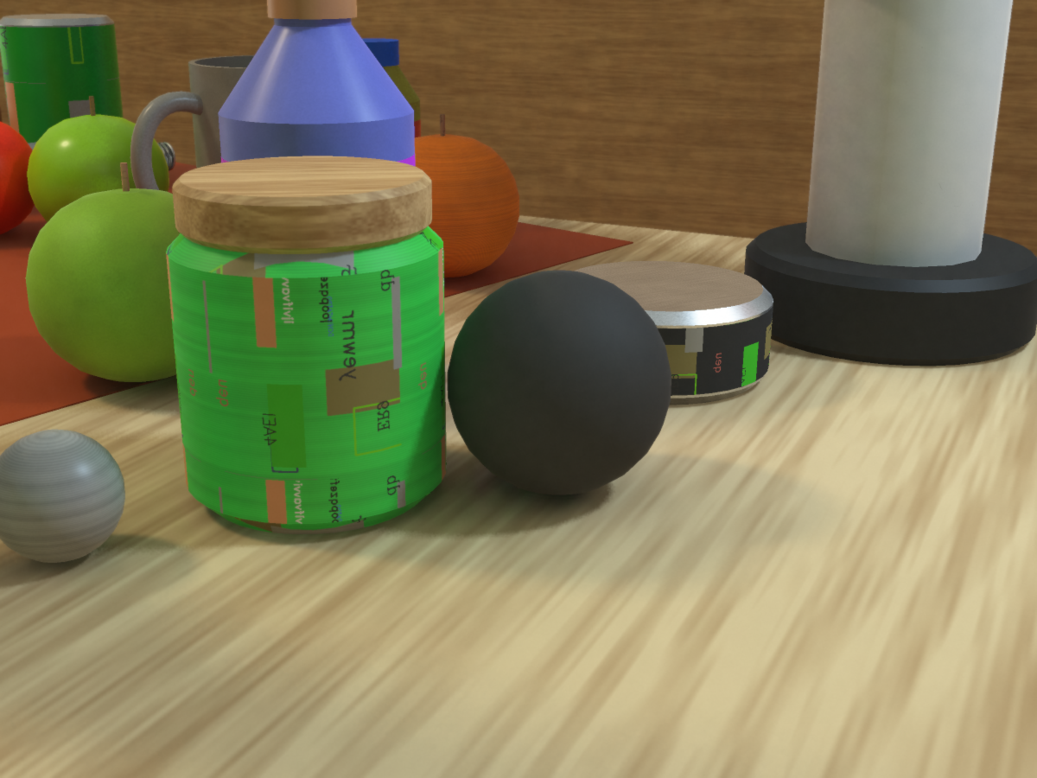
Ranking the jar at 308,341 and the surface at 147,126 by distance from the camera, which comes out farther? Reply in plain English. The surface at 147,126 is further.
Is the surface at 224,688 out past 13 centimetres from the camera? Yes.
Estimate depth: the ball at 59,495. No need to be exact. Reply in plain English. Roughly 32 centimetres.
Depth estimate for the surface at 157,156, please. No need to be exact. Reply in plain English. Roughly 69 centimetres from the viewpoint.
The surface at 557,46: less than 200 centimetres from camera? No.
